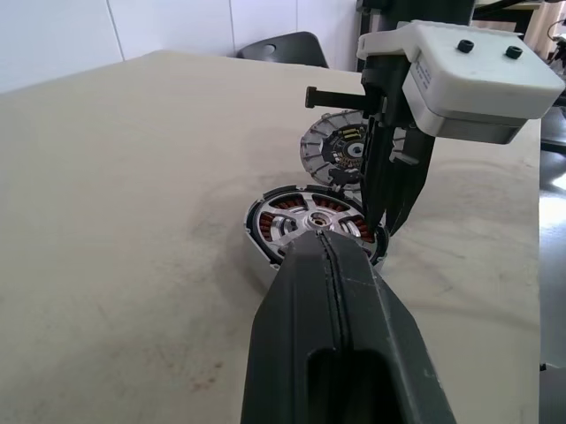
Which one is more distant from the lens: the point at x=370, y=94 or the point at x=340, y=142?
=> Probably the point at x=340, y=142.
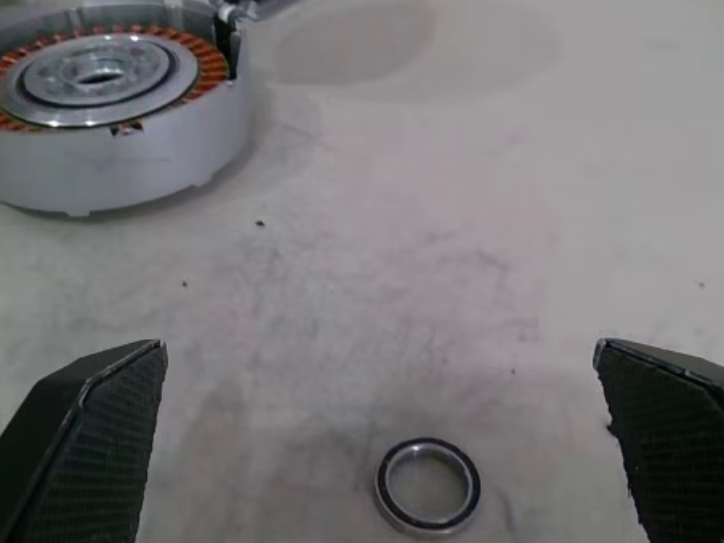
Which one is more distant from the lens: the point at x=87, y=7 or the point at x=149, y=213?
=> Probably the point at x=87, y=7.
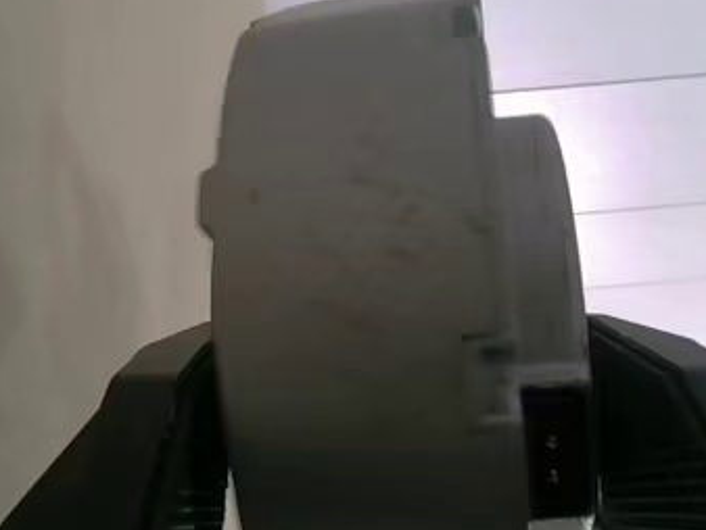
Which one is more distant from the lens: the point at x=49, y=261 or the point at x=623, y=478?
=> Probably the point at x=49, y=261.
